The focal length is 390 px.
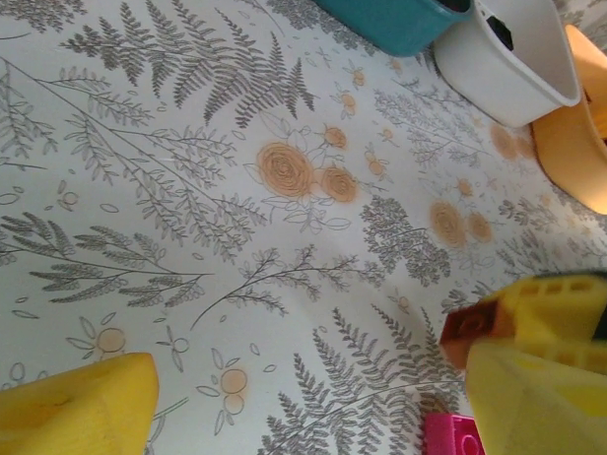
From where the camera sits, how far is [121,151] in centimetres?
19.6

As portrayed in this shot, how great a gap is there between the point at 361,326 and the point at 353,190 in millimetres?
94

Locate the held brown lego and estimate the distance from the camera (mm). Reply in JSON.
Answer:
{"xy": [473, 331], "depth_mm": 206}

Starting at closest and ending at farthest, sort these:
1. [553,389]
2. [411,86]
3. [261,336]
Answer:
[553,389] < [261,336] < [411,86]

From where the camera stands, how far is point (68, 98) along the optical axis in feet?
0.63

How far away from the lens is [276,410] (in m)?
0.19

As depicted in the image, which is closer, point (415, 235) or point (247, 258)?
point (247, 258)

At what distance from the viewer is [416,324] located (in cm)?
25.3

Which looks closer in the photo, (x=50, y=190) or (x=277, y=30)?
(x=50, y=190)

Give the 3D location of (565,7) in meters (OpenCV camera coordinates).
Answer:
(0.405, -0.341, 0.589)

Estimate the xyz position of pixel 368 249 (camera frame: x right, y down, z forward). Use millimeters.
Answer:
(43, 15, 256)

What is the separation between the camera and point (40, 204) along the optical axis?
0.17 meters

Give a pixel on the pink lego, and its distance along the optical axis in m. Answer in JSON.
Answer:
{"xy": [456, 439], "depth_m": 0.210}

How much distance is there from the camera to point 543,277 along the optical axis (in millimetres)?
215

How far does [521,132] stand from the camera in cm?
45.2

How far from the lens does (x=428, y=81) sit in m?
0.38

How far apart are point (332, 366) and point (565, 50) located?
466 mm

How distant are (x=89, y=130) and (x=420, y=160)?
246 mm

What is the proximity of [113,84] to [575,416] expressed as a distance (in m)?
0.23
